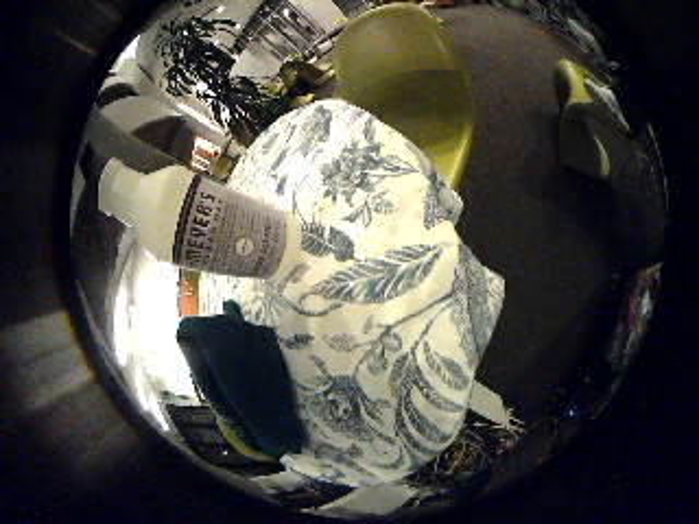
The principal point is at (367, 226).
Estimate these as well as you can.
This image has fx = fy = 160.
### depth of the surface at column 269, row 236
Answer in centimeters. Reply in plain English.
In camera coordinates, the surface at column 269, row 236 has a depth of 13.1 cm.

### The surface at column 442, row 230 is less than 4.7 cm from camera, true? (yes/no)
No.

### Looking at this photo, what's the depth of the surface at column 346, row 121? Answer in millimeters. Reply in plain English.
From the lens, the surface at column 346, row 121 is about 195 mm away.

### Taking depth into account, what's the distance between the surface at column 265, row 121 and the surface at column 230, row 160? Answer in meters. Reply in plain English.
The actual distance between the surface at column 265, row 121 and the surface at column 230, row 160 is close to 2.133 m.

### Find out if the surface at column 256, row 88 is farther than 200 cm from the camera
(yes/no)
No.

